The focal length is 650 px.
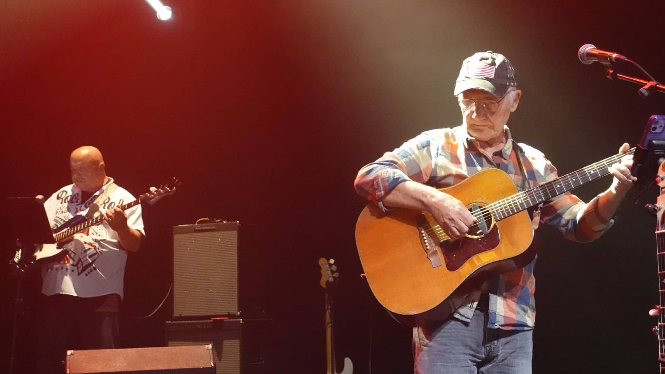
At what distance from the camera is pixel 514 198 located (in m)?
2.52

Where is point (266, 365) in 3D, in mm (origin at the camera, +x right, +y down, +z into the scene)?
(-492, 1337, 4875)

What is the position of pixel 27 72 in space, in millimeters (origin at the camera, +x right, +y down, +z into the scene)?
(-2713, -1021, 5801)

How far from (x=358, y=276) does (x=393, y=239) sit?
2.90m

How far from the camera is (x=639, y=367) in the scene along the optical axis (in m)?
4.20

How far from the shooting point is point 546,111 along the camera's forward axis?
4570mm

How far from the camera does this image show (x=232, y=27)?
5.50m

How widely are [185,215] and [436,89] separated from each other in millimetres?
2554

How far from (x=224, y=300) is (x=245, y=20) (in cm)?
232

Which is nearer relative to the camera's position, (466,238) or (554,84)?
(466,238)

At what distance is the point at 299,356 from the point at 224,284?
126 centimetres

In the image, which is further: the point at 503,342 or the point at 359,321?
the point at 359,321

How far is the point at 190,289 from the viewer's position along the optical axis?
15.6 feet

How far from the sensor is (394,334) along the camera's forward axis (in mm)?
5238

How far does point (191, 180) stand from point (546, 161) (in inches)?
152

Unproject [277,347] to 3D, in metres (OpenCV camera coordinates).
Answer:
(-0.44, 1.27, 5.16)

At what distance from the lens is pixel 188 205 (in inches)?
234

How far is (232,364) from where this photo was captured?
4.58 m

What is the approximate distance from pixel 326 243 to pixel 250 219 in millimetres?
721

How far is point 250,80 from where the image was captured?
5.64 meters

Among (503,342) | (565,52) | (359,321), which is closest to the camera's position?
(503,342)

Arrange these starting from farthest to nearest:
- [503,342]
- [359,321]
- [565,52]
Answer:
1. [359,321]
2. [565,52]
3. [503,342]
